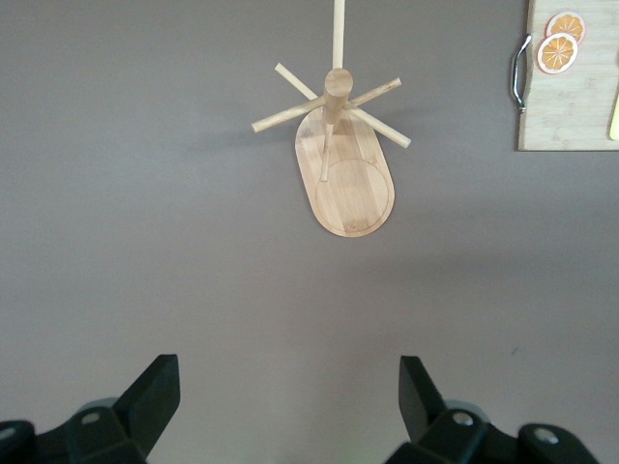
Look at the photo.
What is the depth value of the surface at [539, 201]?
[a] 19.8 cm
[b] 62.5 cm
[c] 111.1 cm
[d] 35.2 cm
b

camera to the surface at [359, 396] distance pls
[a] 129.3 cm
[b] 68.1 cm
b

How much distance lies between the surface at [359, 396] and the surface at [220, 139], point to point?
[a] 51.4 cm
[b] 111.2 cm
a

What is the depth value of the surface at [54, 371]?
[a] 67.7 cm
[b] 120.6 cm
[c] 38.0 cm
a

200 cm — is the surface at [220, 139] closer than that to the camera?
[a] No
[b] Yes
b

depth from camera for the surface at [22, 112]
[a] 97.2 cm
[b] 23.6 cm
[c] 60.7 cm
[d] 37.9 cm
c

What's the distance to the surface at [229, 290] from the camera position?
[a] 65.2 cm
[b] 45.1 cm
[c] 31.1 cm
a

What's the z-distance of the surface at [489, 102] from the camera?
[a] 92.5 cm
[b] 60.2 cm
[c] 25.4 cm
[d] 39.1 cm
b

